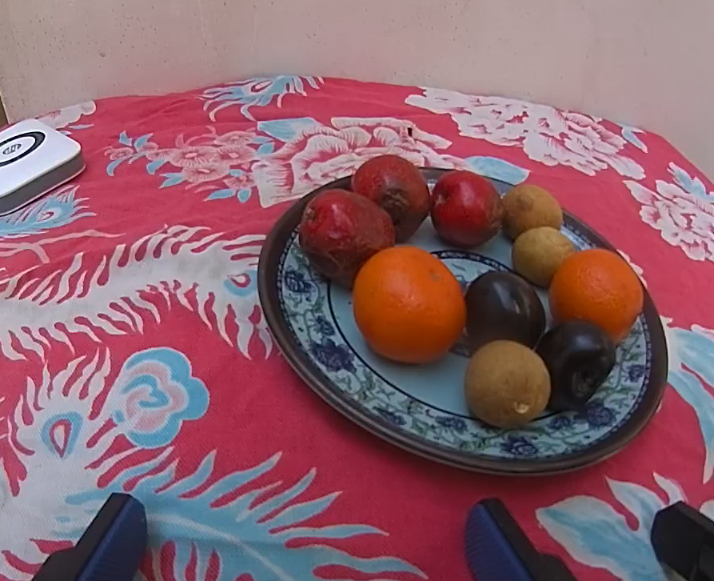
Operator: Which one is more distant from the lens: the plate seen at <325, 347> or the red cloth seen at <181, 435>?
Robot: The plate sits farther back.
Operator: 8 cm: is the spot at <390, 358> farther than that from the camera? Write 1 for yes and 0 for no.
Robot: 1
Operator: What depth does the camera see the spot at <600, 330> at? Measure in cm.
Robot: About 13.4 cm.
